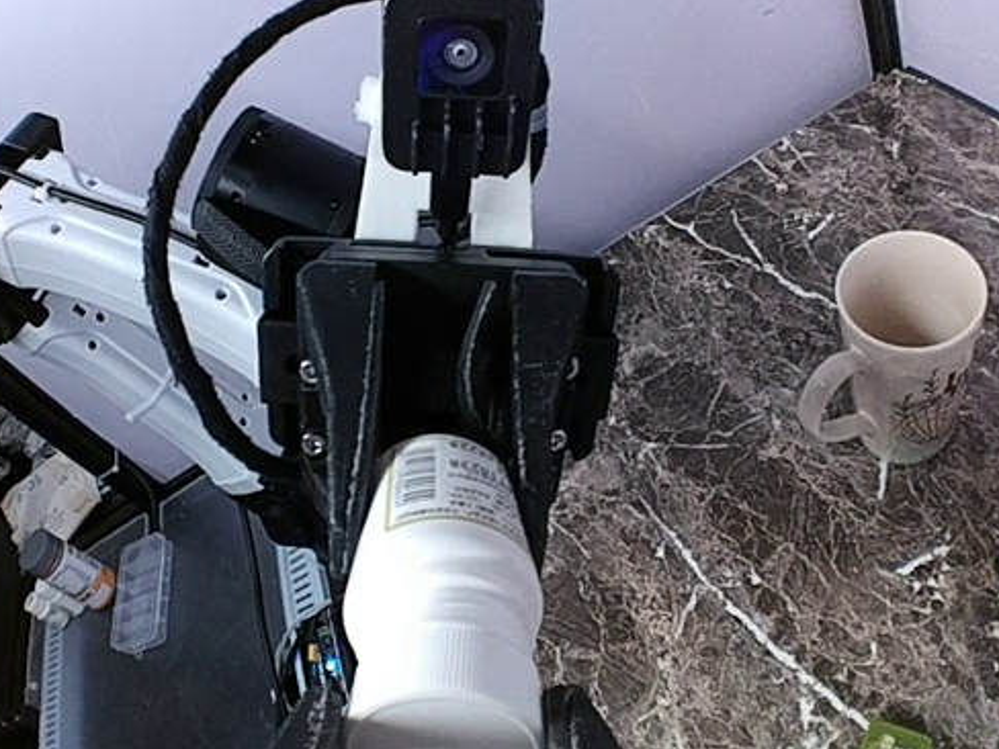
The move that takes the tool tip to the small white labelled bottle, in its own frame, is 0.0 cm right, 1.5 cm up and 1.1 cm forward.
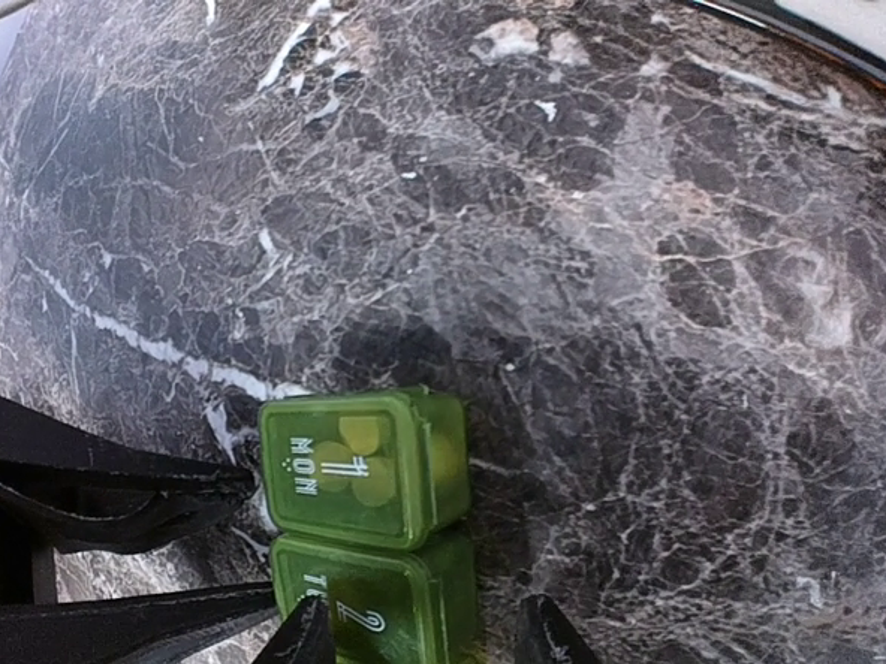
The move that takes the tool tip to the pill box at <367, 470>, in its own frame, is 1.0 cm left, 3.2 cm up and 0.9 cm forward.
